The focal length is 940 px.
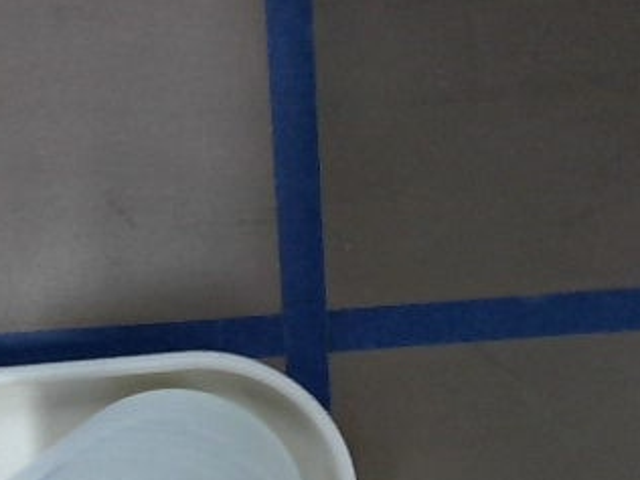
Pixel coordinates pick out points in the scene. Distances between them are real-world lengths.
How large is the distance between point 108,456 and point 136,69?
0.271 feet

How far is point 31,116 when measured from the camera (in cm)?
20.1

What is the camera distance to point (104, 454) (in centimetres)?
16.8

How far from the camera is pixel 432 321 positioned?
0.700 feet

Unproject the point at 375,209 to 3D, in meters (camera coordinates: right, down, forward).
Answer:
(0.012, -0.007, 0.209)

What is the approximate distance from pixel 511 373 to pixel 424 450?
0.027 metres

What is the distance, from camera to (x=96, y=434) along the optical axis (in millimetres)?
186

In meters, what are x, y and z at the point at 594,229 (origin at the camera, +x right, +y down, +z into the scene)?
(0.061, -0.002, 0.213)

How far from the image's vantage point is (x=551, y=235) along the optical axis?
213 millimetres

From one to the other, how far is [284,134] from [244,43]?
0.021m

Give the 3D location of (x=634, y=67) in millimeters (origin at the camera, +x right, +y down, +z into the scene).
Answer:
(67, -36, 209)

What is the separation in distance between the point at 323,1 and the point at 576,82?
5.7cm

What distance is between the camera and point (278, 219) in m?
0.208

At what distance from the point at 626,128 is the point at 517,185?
26 millimetres

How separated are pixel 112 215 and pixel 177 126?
0.078 feet

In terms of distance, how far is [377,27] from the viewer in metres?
0.204

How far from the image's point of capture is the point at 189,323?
209 mm

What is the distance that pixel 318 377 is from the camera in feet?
0.699
